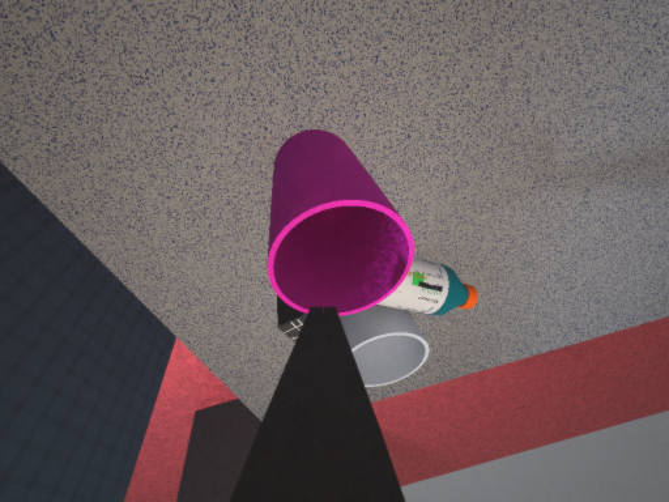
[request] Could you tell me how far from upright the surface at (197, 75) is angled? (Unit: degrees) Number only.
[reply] 90
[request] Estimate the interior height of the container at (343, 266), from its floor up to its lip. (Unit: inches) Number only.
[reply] 5
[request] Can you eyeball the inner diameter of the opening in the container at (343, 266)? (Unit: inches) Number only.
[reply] 3
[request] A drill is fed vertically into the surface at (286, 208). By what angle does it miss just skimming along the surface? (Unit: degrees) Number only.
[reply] 1
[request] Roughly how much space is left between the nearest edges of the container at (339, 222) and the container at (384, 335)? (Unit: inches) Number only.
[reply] 5
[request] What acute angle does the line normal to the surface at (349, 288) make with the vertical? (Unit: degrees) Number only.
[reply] 89
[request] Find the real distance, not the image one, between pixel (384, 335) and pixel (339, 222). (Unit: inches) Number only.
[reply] 5
